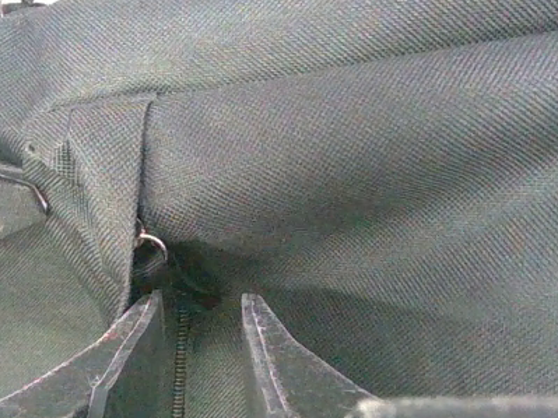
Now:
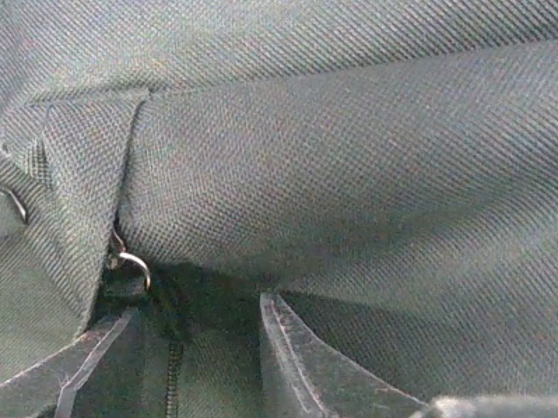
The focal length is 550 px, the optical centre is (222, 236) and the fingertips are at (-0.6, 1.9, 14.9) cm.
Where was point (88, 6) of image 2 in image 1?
[103, 22]
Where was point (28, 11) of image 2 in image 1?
[49, 28]
